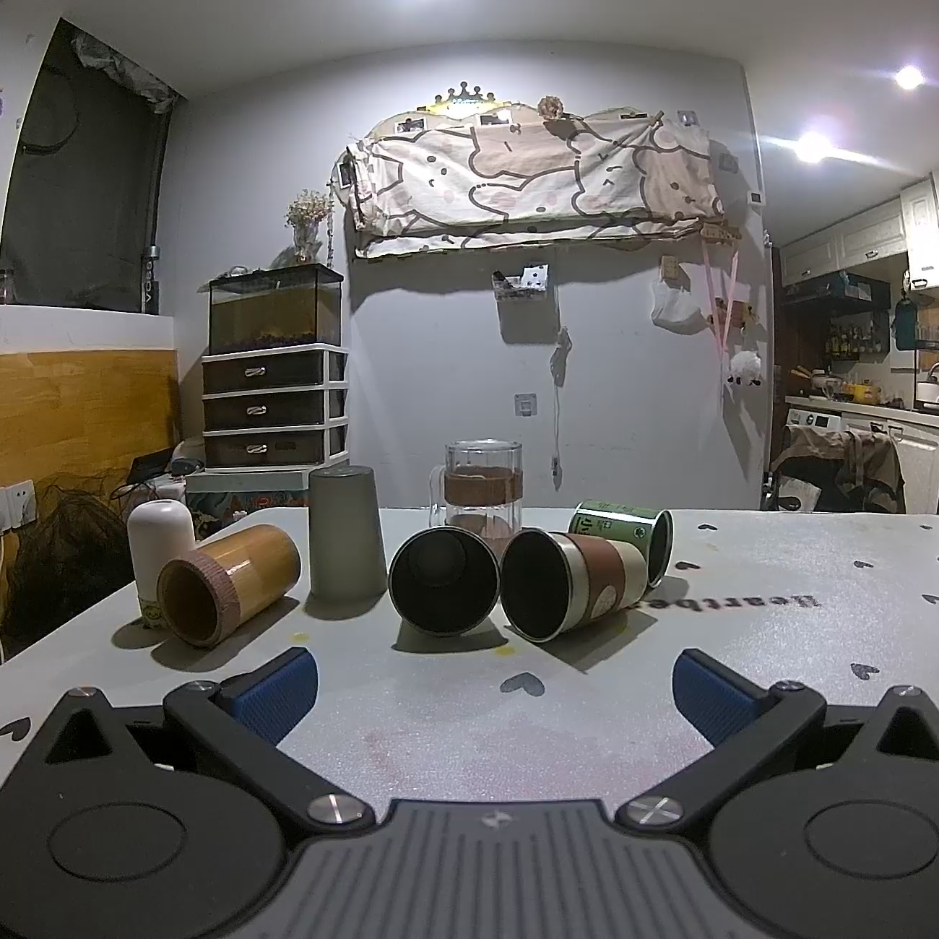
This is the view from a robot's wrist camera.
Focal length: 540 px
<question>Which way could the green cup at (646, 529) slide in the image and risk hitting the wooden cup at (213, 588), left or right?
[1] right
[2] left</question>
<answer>[2] left</answer>
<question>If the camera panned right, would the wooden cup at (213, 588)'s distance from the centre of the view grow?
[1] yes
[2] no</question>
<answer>[1] yes</answer>
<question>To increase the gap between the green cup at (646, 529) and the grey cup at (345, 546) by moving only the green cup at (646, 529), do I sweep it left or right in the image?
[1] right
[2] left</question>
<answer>[1] right</answer>
